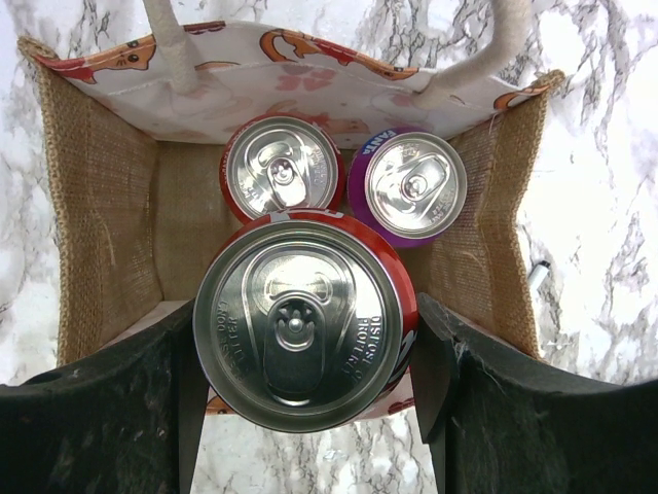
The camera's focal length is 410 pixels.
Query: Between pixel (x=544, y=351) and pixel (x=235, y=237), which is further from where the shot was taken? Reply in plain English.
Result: It's pixel (x=544, y=351).
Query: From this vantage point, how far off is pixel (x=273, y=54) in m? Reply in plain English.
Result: Roughly 0.174 metres from the viewpoint.
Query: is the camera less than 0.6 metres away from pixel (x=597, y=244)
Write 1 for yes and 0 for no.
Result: 1
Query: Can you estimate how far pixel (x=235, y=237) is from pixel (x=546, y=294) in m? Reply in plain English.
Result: Around 0.320 metres, point to point.
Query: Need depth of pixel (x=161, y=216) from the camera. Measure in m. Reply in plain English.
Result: The depth is 0.299 metres.
